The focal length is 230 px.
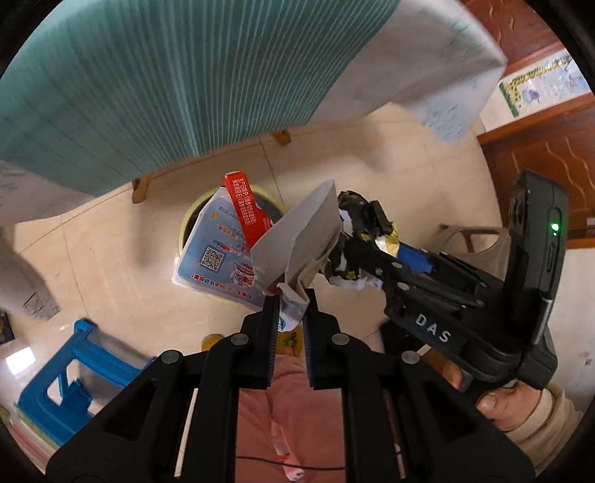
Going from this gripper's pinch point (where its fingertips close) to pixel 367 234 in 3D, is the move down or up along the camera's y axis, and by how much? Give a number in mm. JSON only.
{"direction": "up", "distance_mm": 34}

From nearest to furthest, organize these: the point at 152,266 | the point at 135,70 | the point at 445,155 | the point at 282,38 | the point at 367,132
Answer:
the point at 135,70 → the point at 282,38 → the point at 152,266 → the point at 367,132 → the point at 445,155

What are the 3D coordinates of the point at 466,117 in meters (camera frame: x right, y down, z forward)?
(0.280, -0.187, 0.249)

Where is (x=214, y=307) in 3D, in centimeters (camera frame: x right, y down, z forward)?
(-23.6, 22.6, 65.2)

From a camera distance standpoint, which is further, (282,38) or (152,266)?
(152,266)

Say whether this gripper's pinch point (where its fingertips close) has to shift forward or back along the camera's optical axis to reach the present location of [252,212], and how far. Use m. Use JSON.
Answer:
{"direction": "forward", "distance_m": 0.024}

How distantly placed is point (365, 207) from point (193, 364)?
0.179 meters

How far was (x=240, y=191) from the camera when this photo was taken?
153 millimetres

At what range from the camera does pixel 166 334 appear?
1.964ft

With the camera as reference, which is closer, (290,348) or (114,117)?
(114,117)

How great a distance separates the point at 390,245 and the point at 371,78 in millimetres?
145

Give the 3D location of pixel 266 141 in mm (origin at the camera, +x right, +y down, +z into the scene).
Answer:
(-84, -314, 728)

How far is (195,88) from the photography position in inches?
4.17

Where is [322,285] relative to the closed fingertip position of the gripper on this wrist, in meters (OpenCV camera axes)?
(0.102, 0.135, 0.612)

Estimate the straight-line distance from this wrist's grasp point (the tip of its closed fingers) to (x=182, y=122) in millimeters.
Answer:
137

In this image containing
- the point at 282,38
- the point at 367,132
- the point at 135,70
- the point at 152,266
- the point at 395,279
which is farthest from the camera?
the point at 367,132

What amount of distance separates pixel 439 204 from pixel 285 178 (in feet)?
2.488

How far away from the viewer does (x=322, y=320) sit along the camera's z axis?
0.307 feet

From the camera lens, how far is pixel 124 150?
12.5cm

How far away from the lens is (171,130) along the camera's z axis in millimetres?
137

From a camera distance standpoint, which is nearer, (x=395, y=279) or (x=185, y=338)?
(x=395, y=279)

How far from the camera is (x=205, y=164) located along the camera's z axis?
67.4 centimetres

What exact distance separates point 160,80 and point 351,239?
0.173 m

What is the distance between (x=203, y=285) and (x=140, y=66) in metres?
0.134

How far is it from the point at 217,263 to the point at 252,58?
0.130 metres

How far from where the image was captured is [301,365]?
22.65 inches

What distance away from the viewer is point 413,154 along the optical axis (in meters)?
0.902
